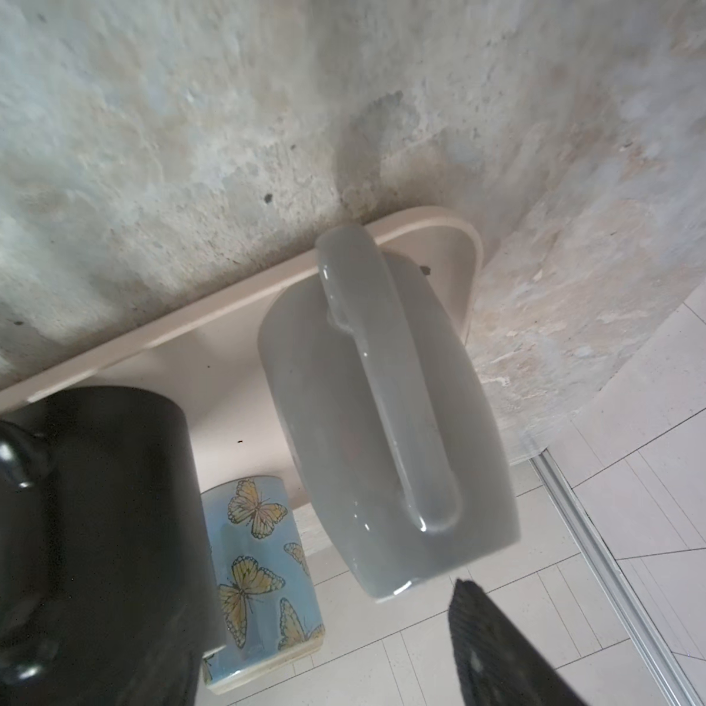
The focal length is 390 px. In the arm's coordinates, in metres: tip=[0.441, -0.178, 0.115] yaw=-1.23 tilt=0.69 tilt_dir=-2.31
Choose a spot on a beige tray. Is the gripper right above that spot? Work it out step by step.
Beige tray: at (190, 356)
Spot straight below the gripper: (230, 306)
Error right in the image ≈ -0.022 m
Error up in the image ≈ -0.032 m
Image right, in the arm's axes = (cos(yaw), sin(yaw)) = (cos(-1.23), sin(-1.23)) = (0.334, -0.942)
Image up, in the arm's axes = (-sin(yaw), cos(yaw)) = (0.942, 0.334)
Move = error right × image right + error up × image up = -0.022 × (0.334, -0.942) + (-0.032) × (0.942, 0.334) = (-0.037, 0.010) m
Goal = tip + move = (0.441, -0.178) + (-0.037, 0.010) = (0.404, -0.168) m
Length of the move = √((-0.037)² + 0.010²) = 0.038 m
Lined up (within 0.02 m)? 0.038 ≥ 0.02, so no
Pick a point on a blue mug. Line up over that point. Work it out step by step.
Blue mug: at (265, 596)
Spot straight below the gripper: (230, 306)
Error right in the image ≈ -0.035 m (measured in the arm's xy plane; from this camera angle, the point appears right of the landing spot)
Error up in the image ≈ -0.182 m
Image right, in the arm's axes = (cos(yaw), sin(yaw)) = (cos(-1.23), sin(-1.23)) = (0.334, -0.942)
Image up, in the arm's axes = (-sin(yaw), cos(yaw)) = (0.942, 0.334)
Move = error right × image right + error up × image up = -0.035 × (0.334, -0.942) + (-0.182) × (0.942, 0.334) = (-0.183, -0.028) m
Goal = tip + move = (0.441, -0.178) + (-0.183, -0.028) = (0.258, -0.206) m
Length of the move = √((-0.183)² + (-0.028)²) = 0.185 m
Lined up before moving (within 0.02 m)? 0.185 ≥ 0.02, so no
